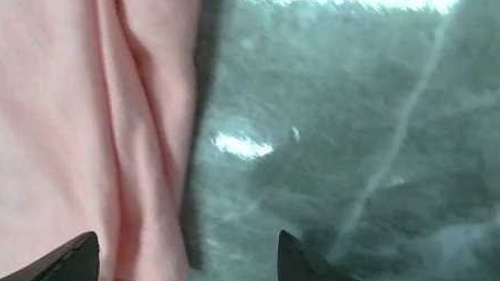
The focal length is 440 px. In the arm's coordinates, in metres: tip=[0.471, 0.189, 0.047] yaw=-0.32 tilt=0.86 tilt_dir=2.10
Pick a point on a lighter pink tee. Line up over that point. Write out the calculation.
Lighter pink tee: at (44, 36)
Where the gripper would land: (237, 217)
Offset right in the picture ≈ -0.064 m
Offset up in the picture ≈ 0.066 m
Picture right, in the arm's axes = (cos(yaw), sin(yaw)) = (cos(-0.32), sin(-0.32)) = (0.949, -0.315)
Picture up, in the arm's axes = (-sin(yaw), cos(yaw)) = (0.315, 0.949)
Move = offset right × picture right + offset up × picture up = -0.064 × (0.949, -0.315) + 0.066 × (0.315, 0.949) = (-0.040, 0.083) m
Goal = tip + move = (0.471, 0.189) + (-0.040, 0.083) = (0.431, 0.272) m
Distance to move = √((-0.040)² + 0.083²) = 0.092 m
Already lined up (within 0.02 m)? 0.092 ≥ 0.02, so no
